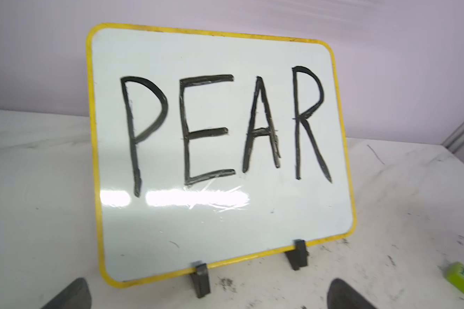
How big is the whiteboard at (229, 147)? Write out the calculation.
Physical size ~ 34.7 cm
Opposite edges: (93, 156), (345, 141)
Apparent size = sqrt((345 - 93)**2 + (156 - 141)**2) = 252 px
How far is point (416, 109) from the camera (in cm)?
61.1
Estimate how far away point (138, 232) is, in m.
0.262
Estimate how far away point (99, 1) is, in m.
0.374
